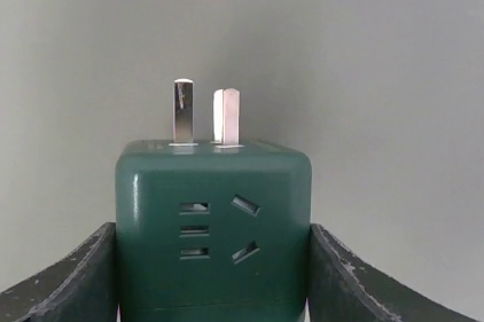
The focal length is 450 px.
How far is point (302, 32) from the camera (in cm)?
20.2
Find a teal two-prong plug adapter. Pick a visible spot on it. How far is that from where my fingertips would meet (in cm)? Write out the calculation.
Where the fingertips would meet: at (218, 235), depth: about 14.9 cm
Teal two-prong plug adapter: at (215, 211), depth: about 12.3 cm
Ahead = object depth - fingertip depth = 12.3 - 14.9 = -2.6 cm
Right of the fingertips: about 0.0 cm
Down from the fingertips: about -1.0 cm
Distance = sqrt(ahead^2 + right^2 + down^2) = sqrt((-2.6)^2 + 0.0^2 + (-1.0)^2) = 2.8 cm
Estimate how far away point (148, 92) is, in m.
0.206
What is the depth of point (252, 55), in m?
0.204
